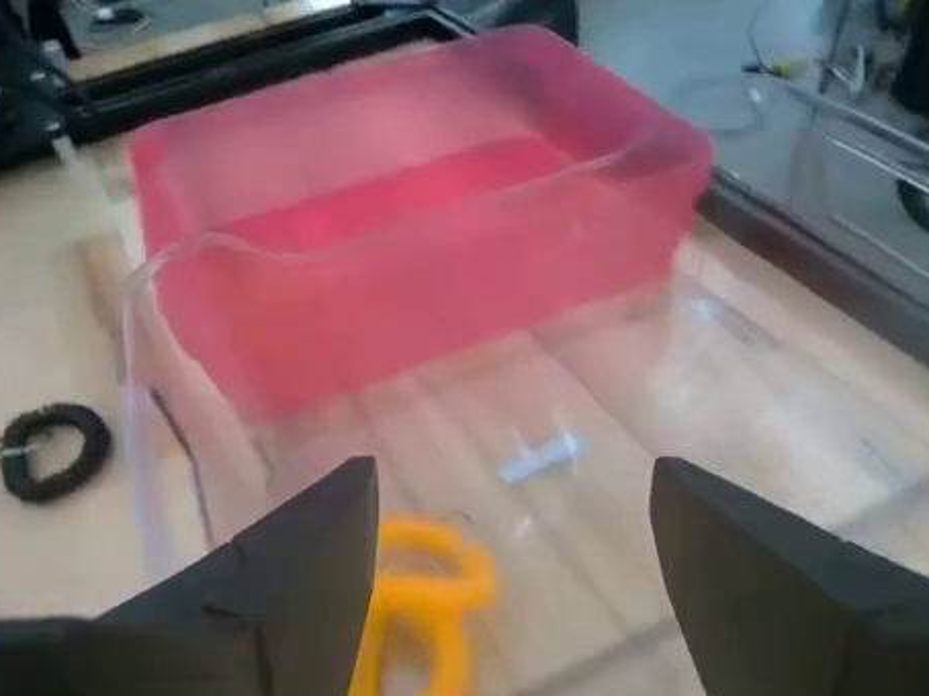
From the hand's current position, the black spring keychain at (33, 490) is to the left.
Going by the hand-eye camera, the hand must shift toward the black spring keychain at (33, 490) down.
Lining up the fingers on the pink bin at (391, 256) means moving them 3.6 cm left and 0.7 cm up.
Straight-line range from the fingertips to the orange spring keychain at (418, 600): 11.6 cm.
The forward offset of the pink bin at (391, 256) from the gripper's fingertips along the gripper's pointing direction is 16.2 cm.
